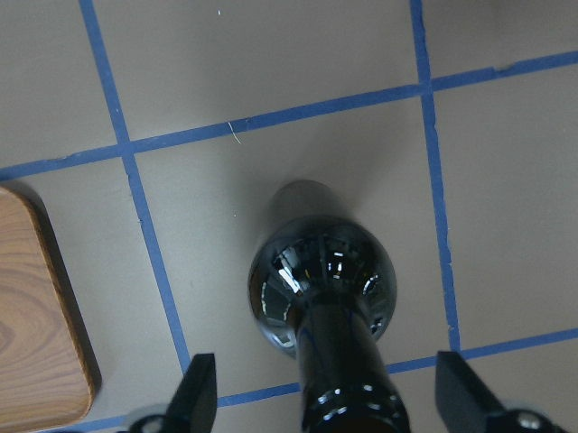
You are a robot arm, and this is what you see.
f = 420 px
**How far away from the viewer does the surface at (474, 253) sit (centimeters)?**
35.9

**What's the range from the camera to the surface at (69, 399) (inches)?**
14.9

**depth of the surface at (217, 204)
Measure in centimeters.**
34.5

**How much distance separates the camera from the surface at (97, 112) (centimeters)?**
32.6

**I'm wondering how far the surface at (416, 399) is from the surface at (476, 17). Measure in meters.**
0.332

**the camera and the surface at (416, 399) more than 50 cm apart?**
No

